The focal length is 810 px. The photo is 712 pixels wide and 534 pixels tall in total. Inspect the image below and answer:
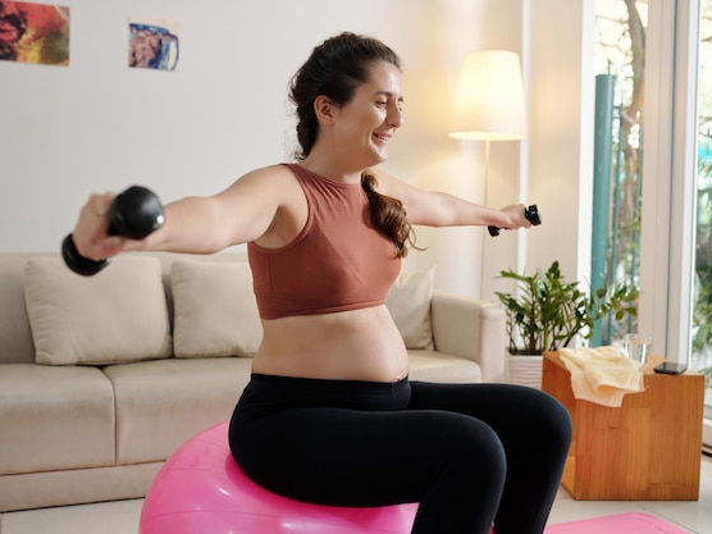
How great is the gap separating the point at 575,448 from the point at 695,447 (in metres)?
0.39

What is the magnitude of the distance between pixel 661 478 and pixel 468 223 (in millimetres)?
1346

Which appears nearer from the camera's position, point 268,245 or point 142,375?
point 268,245

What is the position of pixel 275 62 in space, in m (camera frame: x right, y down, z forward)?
(-0.38, -0.98, 3.86)

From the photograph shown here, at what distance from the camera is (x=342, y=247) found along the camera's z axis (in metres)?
1.50

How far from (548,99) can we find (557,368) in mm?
1815

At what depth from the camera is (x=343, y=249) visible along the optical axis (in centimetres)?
150

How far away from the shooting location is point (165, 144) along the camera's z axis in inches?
144

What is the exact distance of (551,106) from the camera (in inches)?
165

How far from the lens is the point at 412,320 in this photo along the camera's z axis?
3491mm

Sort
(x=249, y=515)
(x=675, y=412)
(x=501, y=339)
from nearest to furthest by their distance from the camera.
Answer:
(x=249, y=515) → (x=675, y=412) → (x=501, y=339)

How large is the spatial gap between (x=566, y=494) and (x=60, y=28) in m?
2.77

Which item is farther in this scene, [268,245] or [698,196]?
[698,196]

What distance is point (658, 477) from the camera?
108 inches

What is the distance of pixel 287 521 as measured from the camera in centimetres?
139

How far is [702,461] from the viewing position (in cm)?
323

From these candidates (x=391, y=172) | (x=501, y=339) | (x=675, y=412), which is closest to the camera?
(x=675, y=412)

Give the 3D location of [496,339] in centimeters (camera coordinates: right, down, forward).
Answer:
(56, 29, 322)

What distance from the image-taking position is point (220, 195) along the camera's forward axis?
1.26 meters

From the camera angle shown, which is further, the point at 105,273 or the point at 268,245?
the point at 105,273

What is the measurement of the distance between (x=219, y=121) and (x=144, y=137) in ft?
1.20

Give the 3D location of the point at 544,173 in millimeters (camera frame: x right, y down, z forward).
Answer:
(991, -491, 4250)

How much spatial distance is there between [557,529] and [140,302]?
5.69 feet
